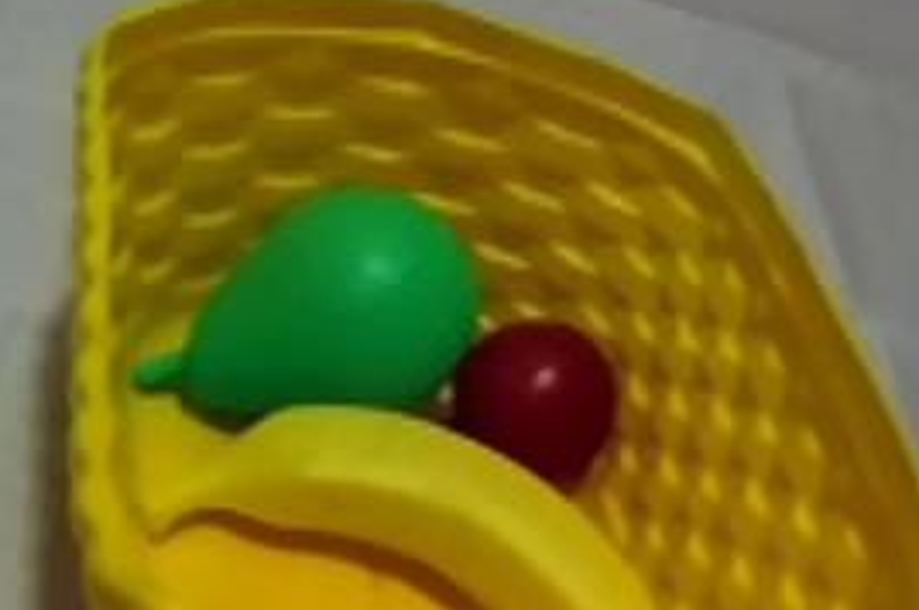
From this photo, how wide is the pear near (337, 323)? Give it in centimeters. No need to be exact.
7 centimeters

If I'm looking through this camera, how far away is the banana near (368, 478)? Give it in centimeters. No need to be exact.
32 centimeters

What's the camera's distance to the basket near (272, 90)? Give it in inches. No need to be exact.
13 inches

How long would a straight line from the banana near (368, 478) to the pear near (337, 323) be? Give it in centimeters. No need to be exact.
4 centimeters

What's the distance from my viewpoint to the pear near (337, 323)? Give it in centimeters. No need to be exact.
33 centimeters

